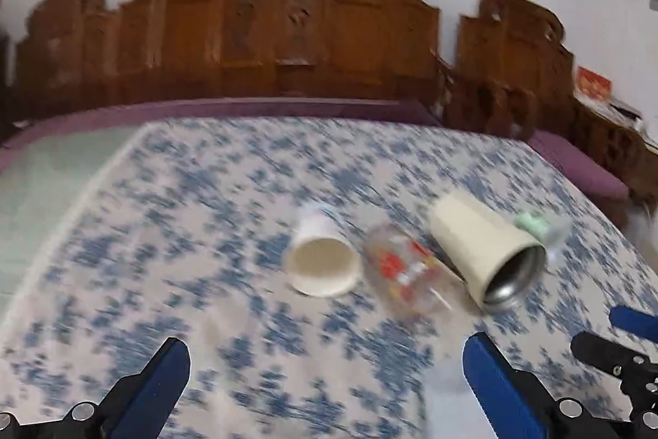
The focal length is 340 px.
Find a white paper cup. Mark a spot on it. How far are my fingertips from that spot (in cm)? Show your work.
Where the fingertips would meet: at (326, 330), depth ≈ 13.1 cm
White paper cup: at (323, 267), depth ≈ 32.0 cm
Forward = object depth - fingertip depth = 32.0 - 13.1 = 18.9 cm
Right of the fingertips ≈ -0.3 cm
Down from the fingertips ≈ -1.2 cm
Distance = √(forward² + right² + down²) = √(18.9² + (-0.3)² + (-1.2)²) = 18.9 cm
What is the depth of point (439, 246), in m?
0.409
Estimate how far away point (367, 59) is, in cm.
123.7
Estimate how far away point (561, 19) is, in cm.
113.3
